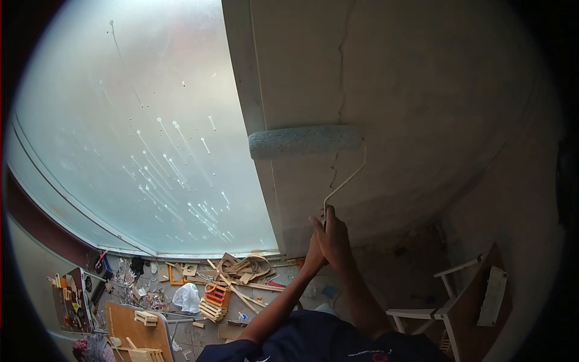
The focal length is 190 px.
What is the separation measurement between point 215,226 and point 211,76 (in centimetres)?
79.2

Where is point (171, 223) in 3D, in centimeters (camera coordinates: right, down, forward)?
(-65.3, 23.3, 86.0)

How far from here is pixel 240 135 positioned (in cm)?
45.6

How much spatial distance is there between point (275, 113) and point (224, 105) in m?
0.130

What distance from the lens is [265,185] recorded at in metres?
0.558

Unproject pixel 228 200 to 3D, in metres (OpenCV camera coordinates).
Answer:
(-0.243, 0.075, 0.721)

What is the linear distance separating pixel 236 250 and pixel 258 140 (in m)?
1.294

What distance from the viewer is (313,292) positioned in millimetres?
1279

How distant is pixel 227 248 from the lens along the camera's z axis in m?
1.340

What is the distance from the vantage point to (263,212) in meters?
0.836

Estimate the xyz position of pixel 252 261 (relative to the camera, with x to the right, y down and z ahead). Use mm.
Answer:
(-288, 638, 1383)

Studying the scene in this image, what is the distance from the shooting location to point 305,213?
0.682m

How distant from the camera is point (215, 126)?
0.417 metres

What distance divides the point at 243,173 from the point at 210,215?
36.6 centimetres

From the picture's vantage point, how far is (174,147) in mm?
448

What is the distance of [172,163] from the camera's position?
495 millimetres

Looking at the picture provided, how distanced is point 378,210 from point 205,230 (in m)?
0.964
